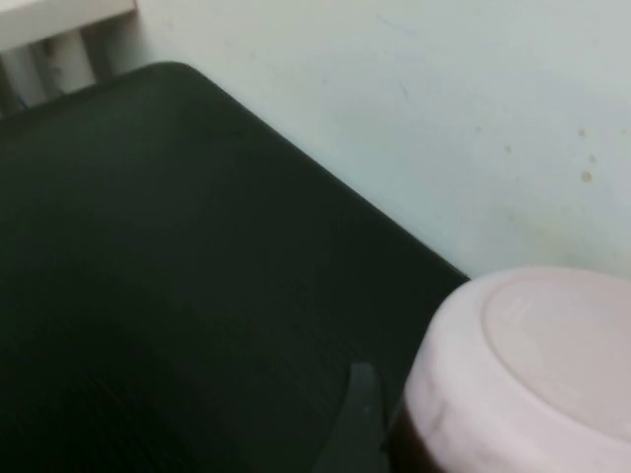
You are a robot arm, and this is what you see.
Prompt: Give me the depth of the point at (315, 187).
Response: The depth is 409 mm.

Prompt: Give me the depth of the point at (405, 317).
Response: The depth is 329 mm.

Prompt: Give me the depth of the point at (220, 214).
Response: The depth is 382 mm.

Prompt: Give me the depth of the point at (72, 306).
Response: The depth is 335 mm.

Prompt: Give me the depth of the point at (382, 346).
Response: The depth is 313 mm.

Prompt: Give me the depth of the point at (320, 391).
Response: The depth is 293 mm.

